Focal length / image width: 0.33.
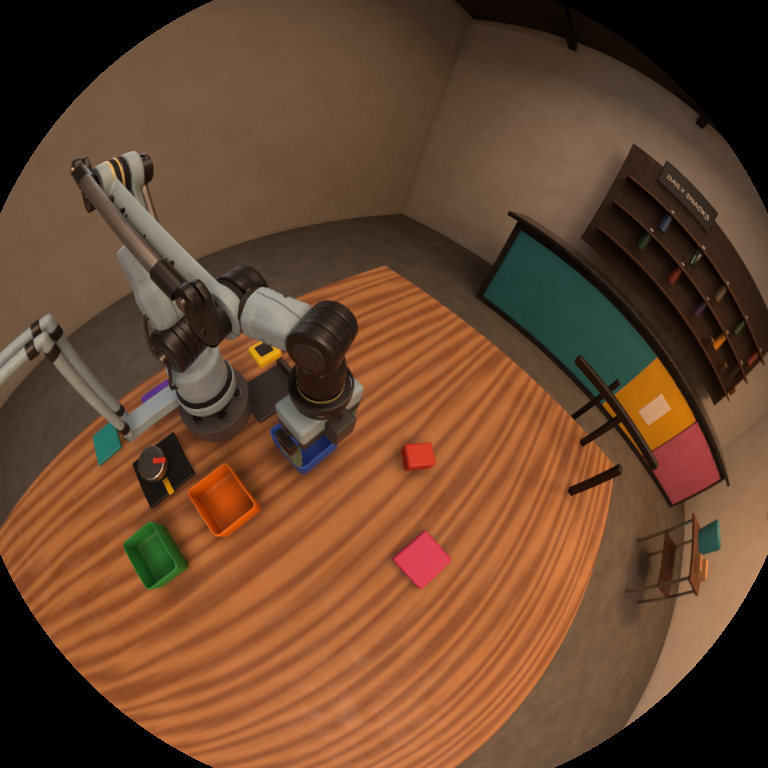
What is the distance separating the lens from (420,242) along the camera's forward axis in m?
3.16

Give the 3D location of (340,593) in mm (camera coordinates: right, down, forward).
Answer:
(-74, 354, 321)

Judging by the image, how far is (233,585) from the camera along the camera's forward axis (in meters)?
0.28

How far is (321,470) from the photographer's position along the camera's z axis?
445 millimetres

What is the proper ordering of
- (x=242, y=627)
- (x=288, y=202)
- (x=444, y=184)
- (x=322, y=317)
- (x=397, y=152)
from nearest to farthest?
(x=322, y=317)
(x=242, y=627)
(x=288, y=202)
(x=397, y=152)
(x=444, y=184)

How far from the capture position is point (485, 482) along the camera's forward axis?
50.8 cm

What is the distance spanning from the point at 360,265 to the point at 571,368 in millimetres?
2450

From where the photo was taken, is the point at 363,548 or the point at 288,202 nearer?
the point at 363,548

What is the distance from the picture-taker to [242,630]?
0.23 metres

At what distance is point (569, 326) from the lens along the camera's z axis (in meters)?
1.97

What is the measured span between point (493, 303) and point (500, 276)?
0.32m

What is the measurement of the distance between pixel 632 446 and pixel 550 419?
108.94 inches

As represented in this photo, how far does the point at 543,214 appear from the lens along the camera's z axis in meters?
2.45

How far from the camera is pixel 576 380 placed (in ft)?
7.15

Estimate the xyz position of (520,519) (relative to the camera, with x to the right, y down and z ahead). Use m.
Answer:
(0.316, 0.314, 0.469)

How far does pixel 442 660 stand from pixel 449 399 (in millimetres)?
602

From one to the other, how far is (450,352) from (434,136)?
170.48 inches

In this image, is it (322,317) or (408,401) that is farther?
(408,401)

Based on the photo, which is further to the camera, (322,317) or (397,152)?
(397,152)

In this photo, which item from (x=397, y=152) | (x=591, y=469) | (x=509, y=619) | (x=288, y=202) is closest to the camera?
(x=509, y=619)

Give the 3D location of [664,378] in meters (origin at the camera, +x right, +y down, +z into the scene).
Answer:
(2.738, -0.054, 1.367)

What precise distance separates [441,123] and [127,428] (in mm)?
4842

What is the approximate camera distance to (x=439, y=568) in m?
0.37
